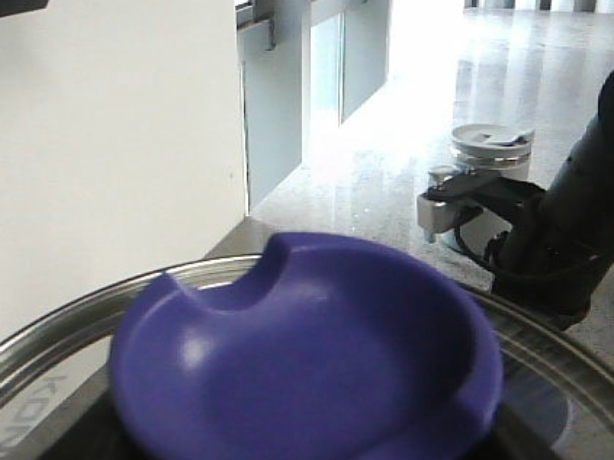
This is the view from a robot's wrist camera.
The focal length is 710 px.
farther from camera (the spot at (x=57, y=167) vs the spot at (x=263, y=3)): spot at (x=263, y=3)
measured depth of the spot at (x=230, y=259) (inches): 8.1
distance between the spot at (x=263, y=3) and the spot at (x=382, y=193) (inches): 30.3
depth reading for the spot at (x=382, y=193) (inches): 36.2
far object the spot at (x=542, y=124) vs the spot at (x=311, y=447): spot at (x=542, y=124)
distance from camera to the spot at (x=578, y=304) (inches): 20.1
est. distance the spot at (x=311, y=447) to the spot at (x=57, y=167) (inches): 17.7
